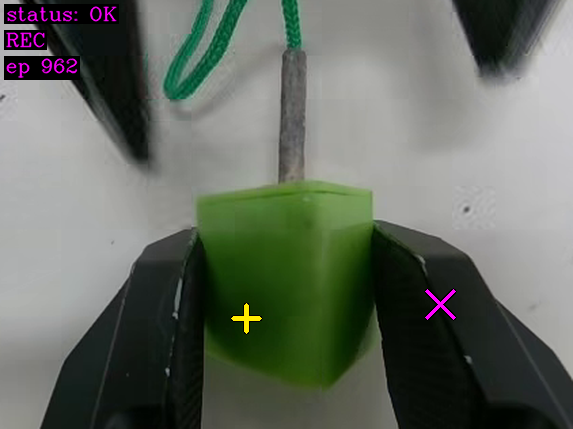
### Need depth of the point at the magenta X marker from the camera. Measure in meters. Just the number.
0.069

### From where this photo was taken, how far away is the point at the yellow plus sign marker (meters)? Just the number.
0.086

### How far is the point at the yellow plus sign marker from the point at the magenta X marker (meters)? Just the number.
0.031

